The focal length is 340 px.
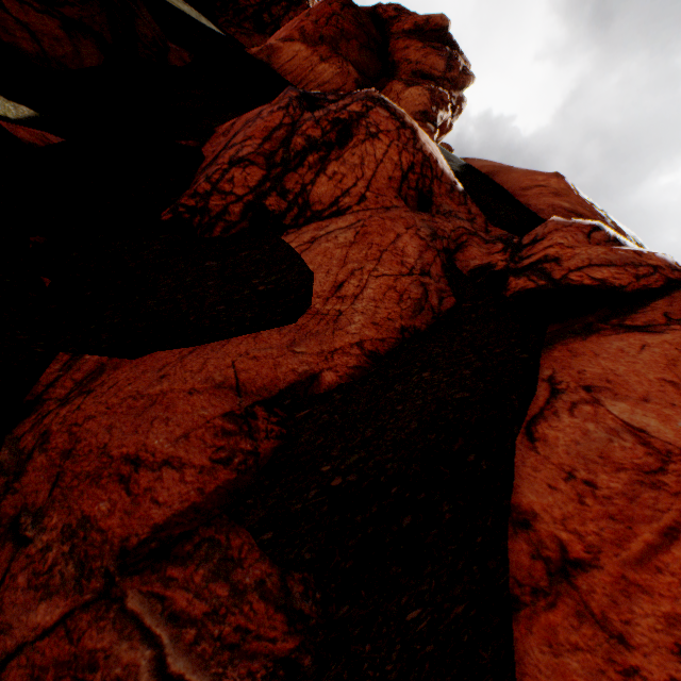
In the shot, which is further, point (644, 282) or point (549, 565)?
point (644, 282)

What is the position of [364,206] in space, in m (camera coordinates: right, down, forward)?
(0.43, -2.38, 6.06)

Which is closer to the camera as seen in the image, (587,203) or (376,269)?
(376,269)

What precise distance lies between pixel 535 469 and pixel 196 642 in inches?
141

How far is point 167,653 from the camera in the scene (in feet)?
9.07

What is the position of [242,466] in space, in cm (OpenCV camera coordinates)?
(-105, 134, 362)

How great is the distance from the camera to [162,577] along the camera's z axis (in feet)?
9.89

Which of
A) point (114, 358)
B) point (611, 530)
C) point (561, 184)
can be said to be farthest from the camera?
point (561, 184)

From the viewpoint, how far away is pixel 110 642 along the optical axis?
2.76m

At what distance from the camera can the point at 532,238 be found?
18.7 feet

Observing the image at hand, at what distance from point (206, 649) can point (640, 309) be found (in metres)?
6.18

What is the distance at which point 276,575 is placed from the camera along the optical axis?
3.25 meters

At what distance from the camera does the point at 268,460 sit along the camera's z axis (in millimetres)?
3826

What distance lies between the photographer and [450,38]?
19078mm

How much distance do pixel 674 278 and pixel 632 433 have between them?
258 centimetres

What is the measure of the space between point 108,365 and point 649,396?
6355 mm

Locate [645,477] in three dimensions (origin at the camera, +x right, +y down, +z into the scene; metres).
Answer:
(2.82, 1.26, 3.15)

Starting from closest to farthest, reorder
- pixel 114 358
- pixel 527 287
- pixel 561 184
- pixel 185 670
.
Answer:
pixel 185 670
pixel 114 358
pixel 527 287
pixel 561 184

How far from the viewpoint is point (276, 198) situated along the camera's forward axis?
20.1ft

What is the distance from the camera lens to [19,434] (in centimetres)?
381

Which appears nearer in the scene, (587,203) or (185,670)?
(185,670)

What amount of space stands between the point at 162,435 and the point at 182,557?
1.18m

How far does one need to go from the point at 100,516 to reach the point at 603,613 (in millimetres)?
4497
